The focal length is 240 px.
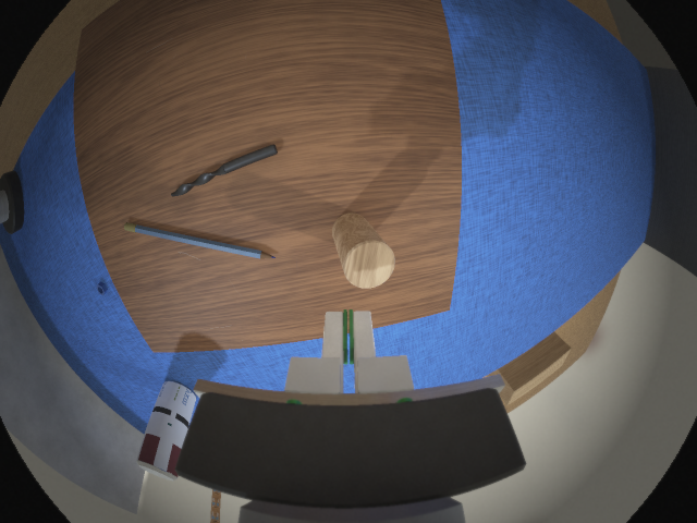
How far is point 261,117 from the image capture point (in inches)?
5.42

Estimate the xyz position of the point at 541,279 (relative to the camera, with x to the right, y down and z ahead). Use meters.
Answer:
(0.280, 0.026, 0.263)

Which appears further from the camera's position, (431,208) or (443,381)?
(443,381)

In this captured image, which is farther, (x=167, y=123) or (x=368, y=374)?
(x=167, y=123)

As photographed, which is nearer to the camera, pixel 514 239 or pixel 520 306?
pixel 514 239

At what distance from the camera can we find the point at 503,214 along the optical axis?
205mm

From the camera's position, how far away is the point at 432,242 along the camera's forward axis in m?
0.20

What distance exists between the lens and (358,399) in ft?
0.21

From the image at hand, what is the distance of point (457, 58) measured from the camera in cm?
13.4

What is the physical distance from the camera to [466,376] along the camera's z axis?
32.5 centimetres

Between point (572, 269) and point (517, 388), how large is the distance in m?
0.84

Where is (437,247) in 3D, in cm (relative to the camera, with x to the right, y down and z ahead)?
(8.1, -1.2, 20.6)

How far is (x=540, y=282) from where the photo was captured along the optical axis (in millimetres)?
265

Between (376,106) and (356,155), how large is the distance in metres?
0.04

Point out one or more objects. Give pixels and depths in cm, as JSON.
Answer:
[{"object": "nut", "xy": [101, 288], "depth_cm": 15.6}, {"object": "can", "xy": [167, 430], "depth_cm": 16.7}, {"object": "pencil", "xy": [197, 241], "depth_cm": 16.0}, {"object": "cylinder", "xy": [362, 252], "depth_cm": 12.5}]

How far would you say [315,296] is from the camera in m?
0.21

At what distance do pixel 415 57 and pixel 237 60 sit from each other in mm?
133

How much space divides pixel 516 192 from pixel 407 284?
0.15 meters
